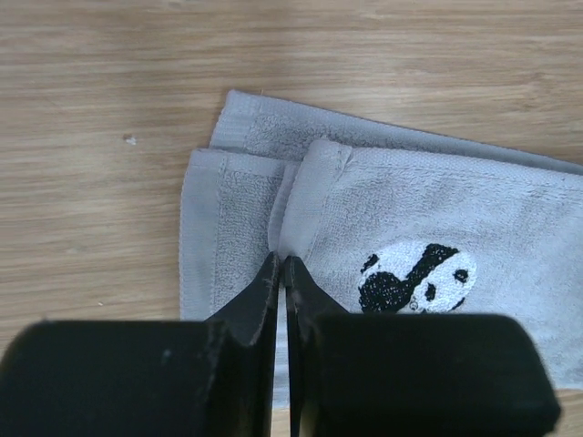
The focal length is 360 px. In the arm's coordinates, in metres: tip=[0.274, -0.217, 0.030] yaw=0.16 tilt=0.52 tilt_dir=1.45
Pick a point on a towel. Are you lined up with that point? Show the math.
Towel: at (397, 231)
Spot straight below the gripper: (281, 254)
Error right in the image ≈ 0.053 m
Error up in the image ≈ 0.009 m
Image right, in the arm's axes = (cos(yaw), sin(yaw)) = (cos(0.16), sin(0.16)) = (0.987, 0.159)
Image up, in the arm's axes = (-sin(yaw), cos(yaw)) = (-0.159, 0.987)
Move = error right × image right + error up × image up = 0.053 × (0.987, 0.159) + 0.009 × (-0.159, 0.987) = (0.051, 0.017) m
Target = tip + move = (0.274, -0.217) + (0.051, 0.017) = (0.325, -0.200) m
Distance to move = √(0.051² + 0.017²) = 0.054 m
Lined up (within 0.02 m)? 0.054 ≥ 0.02, so no
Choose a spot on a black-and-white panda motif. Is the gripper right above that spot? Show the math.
Black-and-white panda motif: at (412, 277)
Spot straight below the gripper: (281, 254)
Error right in the image ≈ 0.062 m
Error up in the image ≈ -0.015 m
Image right, in the arm's axes = (cos(yaw), sin(yaw)) = (cos(0.16), sin(0.16)) = (0.987, 0.159)
Image up, in the arm's axes = (-sin(yaw), cos(yaw)) = (-0.159, 0.987)
Move = error right × image right + error up × image up = 0.062 × (0.987, 0.159) + (-0.015) × (-0.159, 0.987) = (0.064, -0.005) m
Target = tip + move = (0.274, -0.217) + (0.064, -0.005) = (0.338, -0.222) m
Distance to move = √(0.064² + (-0.005)²) = 0.064 m
Lined up (within 0.02 m)? 0.064 ≥ 0.02, so no
